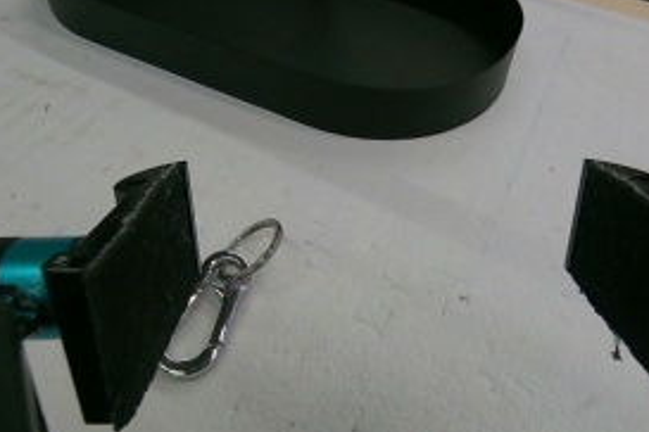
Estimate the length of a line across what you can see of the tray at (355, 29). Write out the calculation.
Actual size ≈ 23.6 cm
Edges: (86, 36), (517, 36)
Size in pixels = 517 - 86 = 431 px
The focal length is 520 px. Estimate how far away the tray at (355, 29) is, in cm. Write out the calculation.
Distance = focal length × actual size / size in pixels = 520 × 23.6 / 431 = 28.5 cm
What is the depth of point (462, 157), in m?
0.24
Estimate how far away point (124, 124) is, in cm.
24.6
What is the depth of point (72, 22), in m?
0.28
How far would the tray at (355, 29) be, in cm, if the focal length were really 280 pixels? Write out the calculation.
Distance = focal length × actual size / size in pixels = 280 × 23.6 / 431 = 15.3 cm
